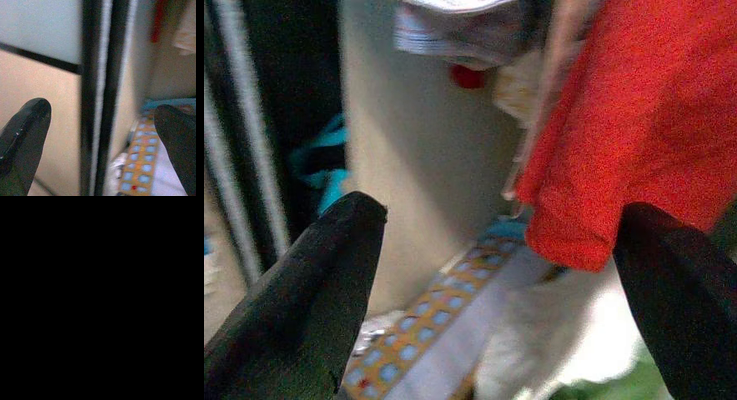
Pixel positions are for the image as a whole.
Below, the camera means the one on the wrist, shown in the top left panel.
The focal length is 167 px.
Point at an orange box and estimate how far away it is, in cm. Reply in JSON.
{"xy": [140, 163], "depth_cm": 57.5}
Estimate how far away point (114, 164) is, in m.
0.609
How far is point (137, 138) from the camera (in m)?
0.664
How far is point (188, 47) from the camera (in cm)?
47.0
